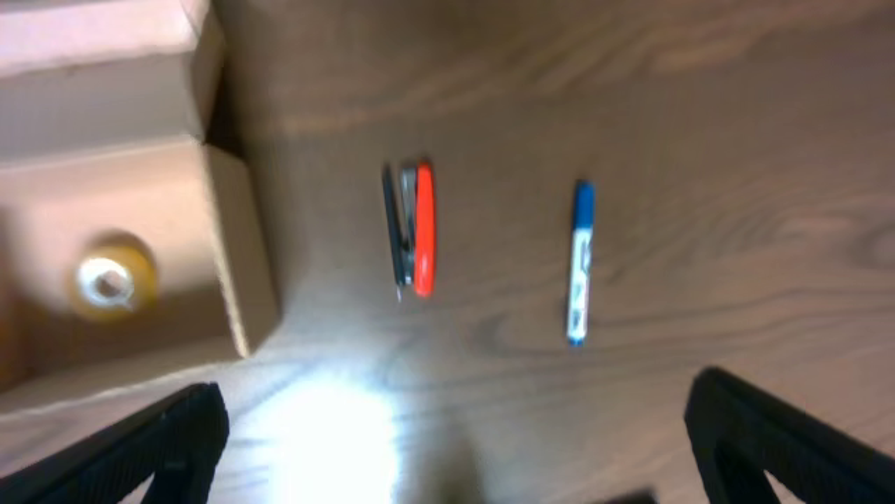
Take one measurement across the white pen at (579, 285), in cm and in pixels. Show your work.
Physical size ≈ 14.1 cm
Endpoints: (575, 345), (586, 183)
Size in pixels = √((586 − 575)² + (345 − 183)²) = 162 px
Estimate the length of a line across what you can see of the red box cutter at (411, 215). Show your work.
Physical size ≈ 10.6 cm
Endpoints: (406, 166), (419, 294)
Size in pixels = √((419 − 406)² + (294 − 166)²) = 129 px
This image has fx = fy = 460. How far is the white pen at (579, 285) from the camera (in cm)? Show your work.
Depth = focal length × physical size / size in pixels = 460 × 14.1 / 162 = 40.0 cm
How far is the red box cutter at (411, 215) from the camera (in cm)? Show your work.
Depth = focal length × physical size / size in pixels = 460 × 10.6 / 129 = 37.8 cm
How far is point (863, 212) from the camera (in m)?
0.446
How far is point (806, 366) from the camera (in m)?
0.446
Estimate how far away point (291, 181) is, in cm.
37.0
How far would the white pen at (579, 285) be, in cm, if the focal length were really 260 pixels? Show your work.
Depth = focal length × physical size / size in pixels = 260 × 14.1 / 162 = 22.6 cm
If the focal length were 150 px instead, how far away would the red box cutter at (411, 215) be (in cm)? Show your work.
Depth = focal length × physical size / size in pixels = 150 × 10.6 / 129 = 12.3 cm
